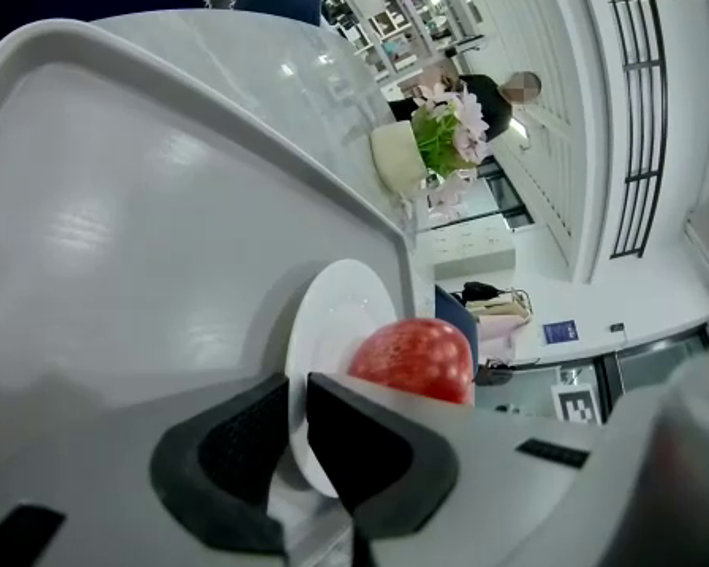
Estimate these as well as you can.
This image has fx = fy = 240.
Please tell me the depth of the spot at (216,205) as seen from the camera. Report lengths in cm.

The spot at (216,205) sits about 9.8 centimetres away.

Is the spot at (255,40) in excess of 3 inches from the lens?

Yes

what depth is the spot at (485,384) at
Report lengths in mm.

The spot at (485,384) sits about 2710 millimetres away.

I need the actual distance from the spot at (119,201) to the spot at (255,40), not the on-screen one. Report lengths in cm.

Roughly 23.9 centimetres.

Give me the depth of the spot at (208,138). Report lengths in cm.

I'd estimate 9.4 centimetres.

